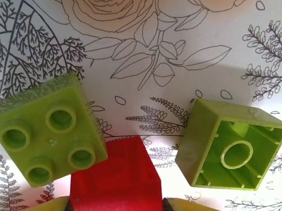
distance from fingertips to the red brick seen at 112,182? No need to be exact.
14 mm.
